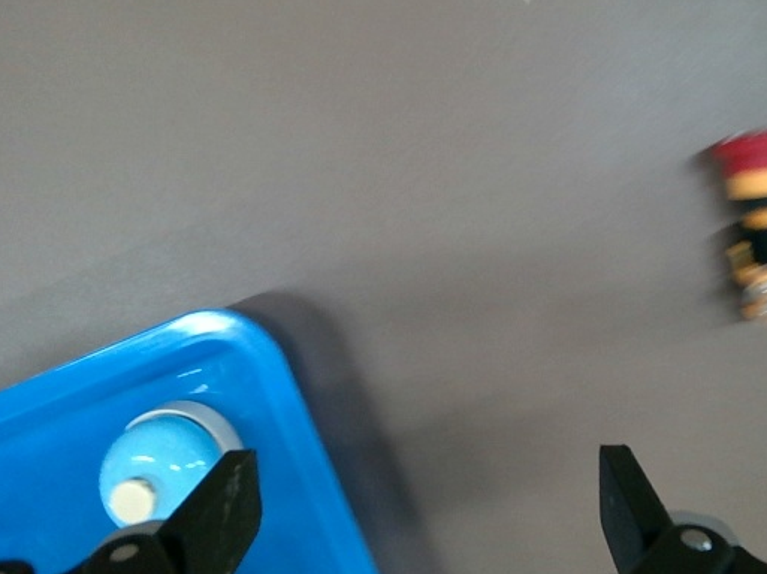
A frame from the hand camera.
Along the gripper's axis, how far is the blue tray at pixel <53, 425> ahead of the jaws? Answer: 14 centimeters
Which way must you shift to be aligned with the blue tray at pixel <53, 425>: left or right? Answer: Left
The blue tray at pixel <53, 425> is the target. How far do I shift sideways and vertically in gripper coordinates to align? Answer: 21 centimeters left / 5 centimeters down
